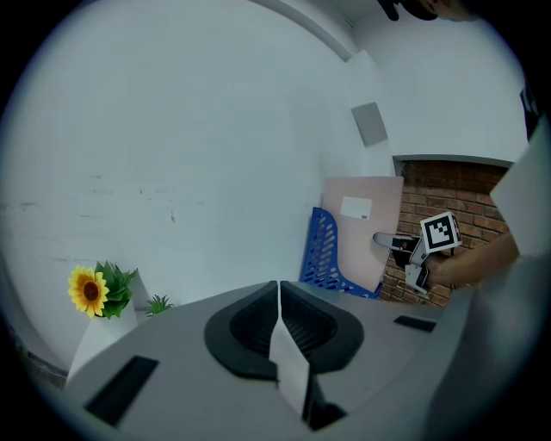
> Which sits further from the lens, the folder at pixel (362, 226) or the spot at (208, 310)? Answer in a sentence.
The folder at pixel (362, 226) lies farther out.
> Please report the distance between the lens and the holder at pixel (323, 254). Tell me briefly.
38.6 cm from the camera.
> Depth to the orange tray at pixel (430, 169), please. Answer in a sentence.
This photo doesn't show any orange tray.
> Order the spot at (321, 268) and the spot at (220, 107) by distance to the camera: which is closest? Tell me briefly.
The spot at (220, 107), I think.
